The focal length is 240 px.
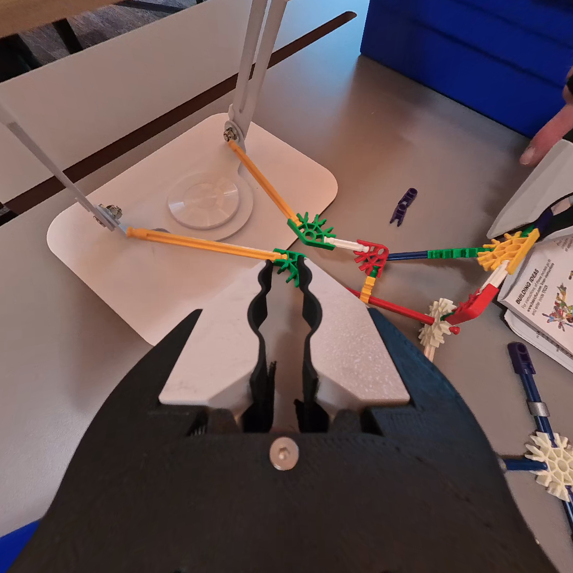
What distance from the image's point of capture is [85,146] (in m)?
0.241

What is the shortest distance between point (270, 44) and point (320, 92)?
0.181m

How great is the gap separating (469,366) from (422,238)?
11.7 centimetres

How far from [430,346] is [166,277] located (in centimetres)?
20.8

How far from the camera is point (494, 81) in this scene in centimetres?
27.5

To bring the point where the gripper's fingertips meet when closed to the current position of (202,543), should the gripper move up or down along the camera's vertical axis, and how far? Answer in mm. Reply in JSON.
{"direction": "down", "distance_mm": 57}

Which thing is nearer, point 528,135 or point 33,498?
point 33,498

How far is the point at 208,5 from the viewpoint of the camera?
0.358 metres

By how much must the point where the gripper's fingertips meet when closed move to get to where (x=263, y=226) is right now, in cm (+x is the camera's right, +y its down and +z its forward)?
(-2.1, -3.9, 6.5)

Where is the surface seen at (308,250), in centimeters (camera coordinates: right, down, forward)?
(1.9, -3.2, 21.5)

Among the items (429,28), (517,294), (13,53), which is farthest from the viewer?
(13,53)

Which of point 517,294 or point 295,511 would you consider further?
point 517,294

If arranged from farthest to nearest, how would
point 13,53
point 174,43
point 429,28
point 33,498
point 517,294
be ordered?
point 13,53, point 174,43, point 429,28, point 517,294, point 33,498

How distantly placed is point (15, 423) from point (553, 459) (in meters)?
0.350

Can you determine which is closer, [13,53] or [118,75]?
[118,75]

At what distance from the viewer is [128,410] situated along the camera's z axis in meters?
0.060

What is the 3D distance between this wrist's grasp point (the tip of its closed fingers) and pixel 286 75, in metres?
0.299

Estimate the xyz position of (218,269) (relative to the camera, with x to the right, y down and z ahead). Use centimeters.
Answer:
(-5.6, -1.4, 19.8)

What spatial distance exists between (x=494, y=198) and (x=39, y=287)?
424 millimetres

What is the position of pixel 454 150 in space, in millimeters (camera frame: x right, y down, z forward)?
(193, -156, 277)

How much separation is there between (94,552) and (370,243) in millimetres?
177

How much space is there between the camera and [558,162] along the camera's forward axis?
0.440 feet

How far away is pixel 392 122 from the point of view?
0.946ft

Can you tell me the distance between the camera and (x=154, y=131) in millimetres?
255

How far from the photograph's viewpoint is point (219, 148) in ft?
0.802

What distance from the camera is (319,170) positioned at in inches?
9.73

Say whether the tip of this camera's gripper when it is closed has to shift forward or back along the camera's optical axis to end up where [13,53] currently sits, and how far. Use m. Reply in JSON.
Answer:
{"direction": "forward", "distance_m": 0.643}
